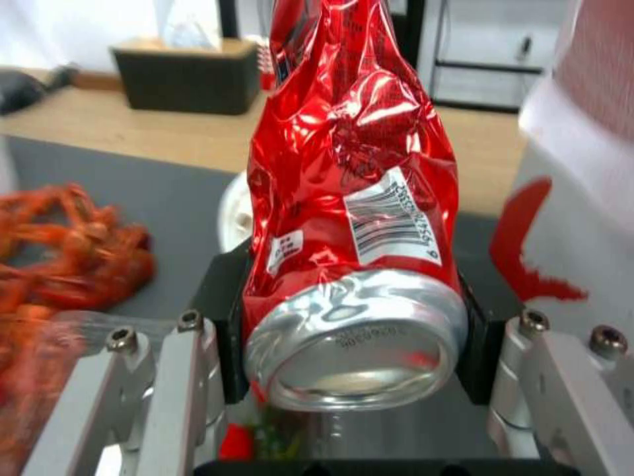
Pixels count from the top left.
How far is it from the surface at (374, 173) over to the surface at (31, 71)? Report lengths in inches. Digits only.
35.8
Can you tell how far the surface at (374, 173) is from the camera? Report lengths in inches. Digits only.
3.8
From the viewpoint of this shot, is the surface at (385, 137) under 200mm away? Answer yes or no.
yes
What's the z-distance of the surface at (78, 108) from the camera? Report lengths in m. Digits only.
0.594
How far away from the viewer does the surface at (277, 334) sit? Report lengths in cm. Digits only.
8.6
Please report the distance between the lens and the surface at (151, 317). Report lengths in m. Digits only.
0.287
